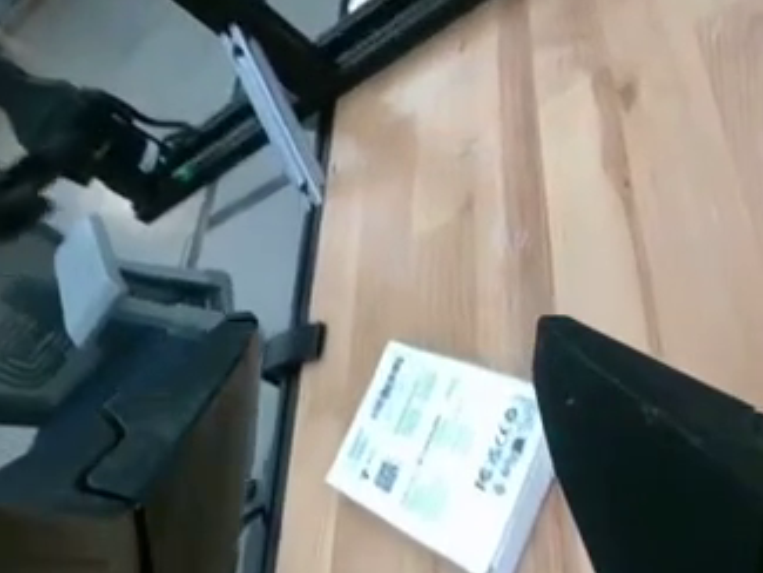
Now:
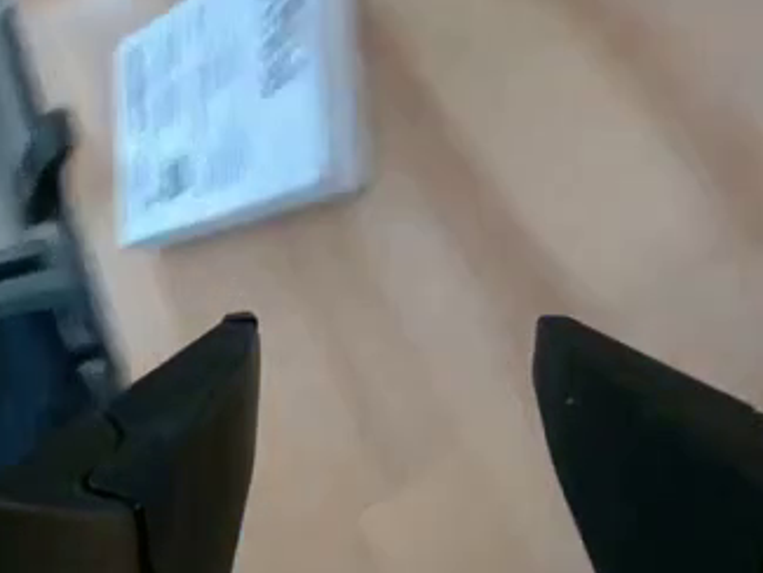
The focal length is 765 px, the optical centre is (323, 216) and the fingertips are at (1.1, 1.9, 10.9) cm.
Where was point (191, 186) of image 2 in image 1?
[394, 492]
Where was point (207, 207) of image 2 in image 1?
[400, 519]
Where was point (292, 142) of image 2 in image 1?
[477, 533]
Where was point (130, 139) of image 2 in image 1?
[364, 415]
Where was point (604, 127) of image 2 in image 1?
out of view
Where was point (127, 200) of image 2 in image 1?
[345, 458]
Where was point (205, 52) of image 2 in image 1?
[448, 412]
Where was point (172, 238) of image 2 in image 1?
[363, 509]
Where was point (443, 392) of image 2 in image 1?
out of view
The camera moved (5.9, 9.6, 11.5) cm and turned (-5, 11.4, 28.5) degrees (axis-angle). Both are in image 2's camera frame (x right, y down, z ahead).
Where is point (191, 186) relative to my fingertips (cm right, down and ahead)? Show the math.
Match in image 1: (394, 492)
Lens distortion: small
Without the rotation = (394, 492) rotated by (5, -11.4, -28.5) degrees = (350, 390)
Disparity in y = 390 - 186 = 204 px
Pixels from centre = 390 - 216 = 174 px
Depth = (focal length * move down - pixels from centre * move ahead) / disparity = (765 * 9.6 - 174 * 11.5) / 204 = (7344 - 2001) / 204 = 5343 / 204 = 26.2 cm
Right of the camera = (x - centre x) * depth / focal length = (191 - 323) * 26.2 / 765 = -4.5 cm
Down from the camera = (y - centre y) * depth / focal length = (186 - 216) * 26.2 / 765 = -1.0 cm
From the fingertips = (right, down, depth) - fingertips = (-4.5, -1.0, 26.2) - (1.1, 1.9, 10.9) = (-5.6, -2.9, 15.3) cm
Would the fingertips close on that exact spot? no
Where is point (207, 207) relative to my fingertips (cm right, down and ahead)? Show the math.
Match in image 1: (400, 519)
Lens distortion: small
Without the rotation = (400, 519) rotated by (5, -11.4, -28.5) degrees = (367, 409)
Disparity in y = 409 - 207 = 202 px
Pixels from centre = 409 - 216 = 193 px
Depth = (focal length * move down - pixels from centre * move ahead) / disparity = (765 * 9.6 - 193 * 11.5) / 202 = (7344 - 2219.5) / 202 = 5124.5 / 202 = 25.4 cm
Right of the camera = (x - centre x) * depth / focal length = (207 - 323) * 25.4 / 765 = -3.9 cm
Down from the camera = (y - centre y) * depth / focal length = (207 - 216) * 25.4 / 765 = -0.3 cm
From the fingertips = (right, down, depth) - fingertips = (-3.9, -0.3, 25.4) - (1.1, 1.9, 10.9) = (-5.0, -2.2, 14.5) cm
Would the fingertips close on that exact spot? no
